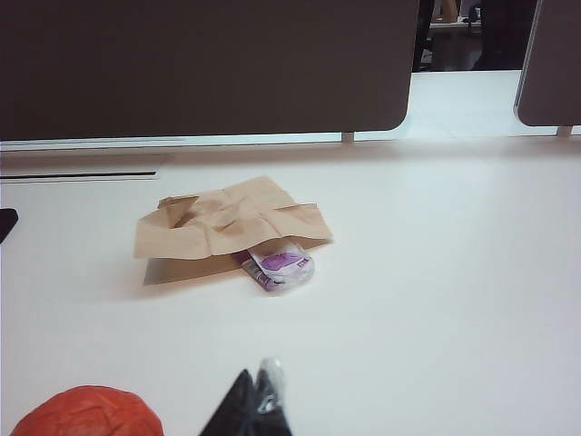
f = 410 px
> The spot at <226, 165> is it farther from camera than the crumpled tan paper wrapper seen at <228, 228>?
yes
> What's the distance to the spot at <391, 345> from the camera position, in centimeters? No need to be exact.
32 cm
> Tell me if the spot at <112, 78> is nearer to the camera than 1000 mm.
yes
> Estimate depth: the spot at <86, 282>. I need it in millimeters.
394 mm
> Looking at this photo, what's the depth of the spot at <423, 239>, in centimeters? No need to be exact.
45 cm
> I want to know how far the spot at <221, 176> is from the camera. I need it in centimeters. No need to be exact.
62 cm
